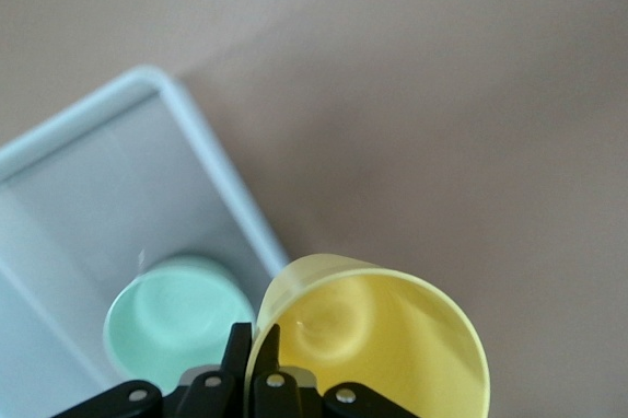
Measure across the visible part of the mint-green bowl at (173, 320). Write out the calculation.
Real size ≈ 12.9 cm
Edge pixels: (117, 367), (230, 279)
Size in the image = √((230 − 117)² + (367 − 279)²) = 143 px
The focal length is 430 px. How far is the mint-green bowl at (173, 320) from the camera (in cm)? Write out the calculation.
Distance from the camera = focal length × real size ÷ size in the image = 430 × 12.9 ÷ 143 = 38.8 cm
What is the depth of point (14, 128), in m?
0.33
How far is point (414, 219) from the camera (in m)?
0.39
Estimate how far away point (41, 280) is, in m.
0.37
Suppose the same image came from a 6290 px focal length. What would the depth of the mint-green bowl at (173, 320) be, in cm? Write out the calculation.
Distance from the camera = focal length × real size ÷ size in the image = 6290 × 12.9 ÷ 143 = 567.4 cm
